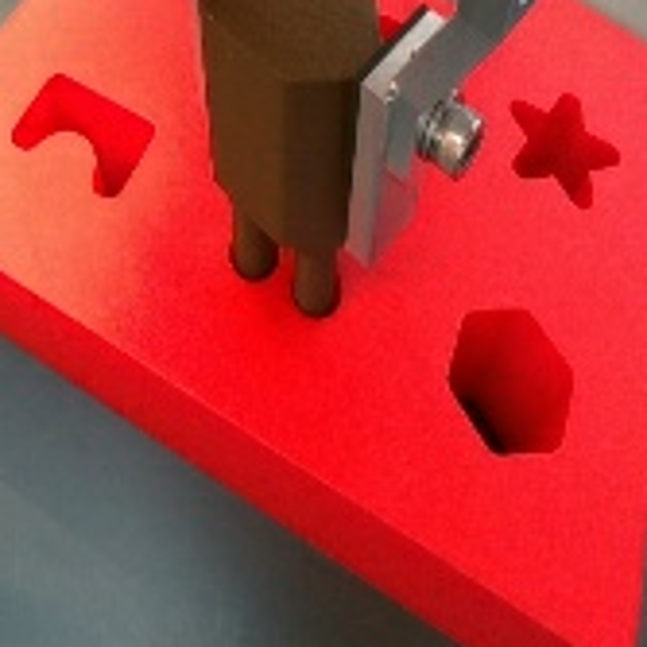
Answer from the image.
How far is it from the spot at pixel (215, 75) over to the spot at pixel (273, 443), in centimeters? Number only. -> 7.0
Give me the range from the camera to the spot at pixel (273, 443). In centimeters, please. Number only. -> 15.7
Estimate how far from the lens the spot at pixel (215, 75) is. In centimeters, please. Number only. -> 13.3
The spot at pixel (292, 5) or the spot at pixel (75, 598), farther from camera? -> spot at pixel (75, 598)
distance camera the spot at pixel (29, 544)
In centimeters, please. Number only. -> 18.7
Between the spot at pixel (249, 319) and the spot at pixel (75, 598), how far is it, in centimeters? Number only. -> 8.7
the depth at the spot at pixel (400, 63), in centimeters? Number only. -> 11.4
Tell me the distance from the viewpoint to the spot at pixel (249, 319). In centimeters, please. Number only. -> 16.9
